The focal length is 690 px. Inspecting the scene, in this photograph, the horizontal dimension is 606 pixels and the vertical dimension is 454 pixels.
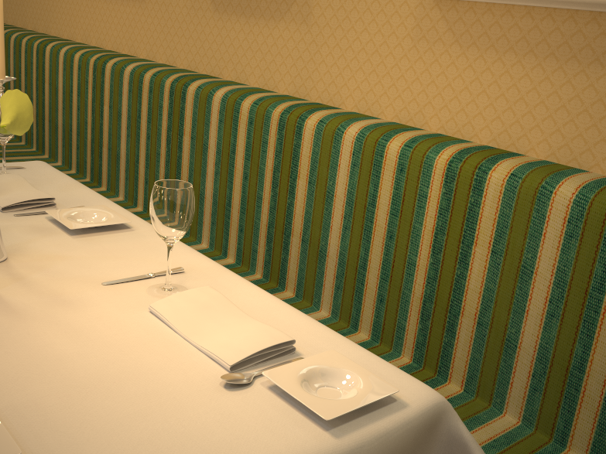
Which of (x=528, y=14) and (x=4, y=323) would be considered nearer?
(x=4, y=323)

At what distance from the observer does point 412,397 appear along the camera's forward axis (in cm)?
112

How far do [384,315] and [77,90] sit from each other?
7.73 ft

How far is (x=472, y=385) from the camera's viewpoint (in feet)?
6.35

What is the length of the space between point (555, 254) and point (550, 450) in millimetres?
502

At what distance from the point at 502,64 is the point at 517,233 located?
1.70 feet

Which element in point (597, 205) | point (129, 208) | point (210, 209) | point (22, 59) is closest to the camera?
point (597, 205)

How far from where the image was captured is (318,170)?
7.64 feet

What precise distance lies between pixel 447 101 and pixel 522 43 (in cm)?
30

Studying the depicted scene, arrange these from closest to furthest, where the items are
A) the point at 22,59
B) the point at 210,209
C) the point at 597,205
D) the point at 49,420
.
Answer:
the point at 49,420 → the point at 597,205 → the point at 210,209 → the point at 22,59

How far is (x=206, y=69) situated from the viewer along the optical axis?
309 cm

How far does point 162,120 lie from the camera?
308 centimetres

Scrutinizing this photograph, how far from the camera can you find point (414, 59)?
2.19m

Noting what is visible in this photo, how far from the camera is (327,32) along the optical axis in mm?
2479

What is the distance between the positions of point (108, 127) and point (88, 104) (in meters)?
0.25

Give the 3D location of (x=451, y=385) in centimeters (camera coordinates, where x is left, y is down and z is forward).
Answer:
(-43, 46, 199)

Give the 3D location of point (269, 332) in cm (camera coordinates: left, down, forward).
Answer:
(6, 19, 123)

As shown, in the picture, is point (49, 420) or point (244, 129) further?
point (244, 129)

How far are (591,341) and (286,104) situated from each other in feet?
4.45

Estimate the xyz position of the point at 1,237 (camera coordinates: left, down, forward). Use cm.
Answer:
(64, 2, 149)

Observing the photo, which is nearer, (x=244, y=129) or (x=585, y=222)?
(x=585, y=222)

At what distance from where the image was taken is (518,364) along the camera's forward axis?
181 cm

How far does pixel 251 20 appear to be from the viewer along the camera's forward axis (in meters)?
2.81
